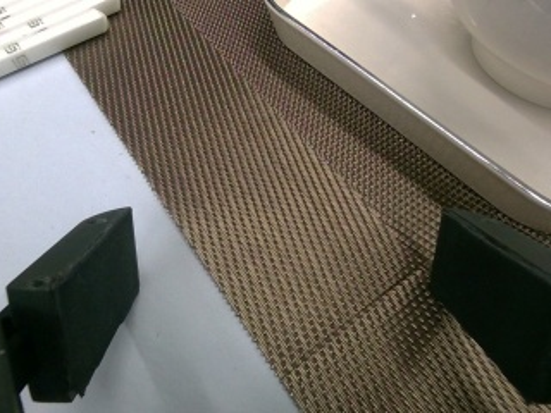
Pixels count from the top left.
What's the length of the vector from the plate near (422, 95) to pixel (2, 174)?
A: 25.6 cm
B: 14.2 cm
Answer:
B: 14.2 cm
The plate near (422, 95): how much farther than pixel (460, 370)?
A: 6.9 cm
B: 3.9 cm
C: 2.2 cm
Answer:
B: 3.9 cm
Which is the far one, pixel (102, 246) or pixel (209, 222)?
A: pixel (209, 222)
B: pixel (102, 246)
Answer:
A: pixel (209, 222)
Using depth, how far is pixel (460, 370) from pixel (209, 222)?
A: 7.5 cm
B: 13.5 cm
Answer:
A: 7.5 cm
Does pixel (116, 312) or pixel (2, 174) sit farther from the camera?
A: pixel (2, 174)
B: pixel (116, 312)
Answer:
A: pixel (2, 174)
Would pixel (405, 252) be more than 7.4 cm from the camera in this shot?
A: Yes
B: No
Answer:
A: Yes
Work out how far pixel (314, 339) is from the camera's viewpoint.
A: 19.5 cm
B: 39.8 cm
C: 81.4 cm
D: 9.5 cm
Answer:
D: 9.5 cm
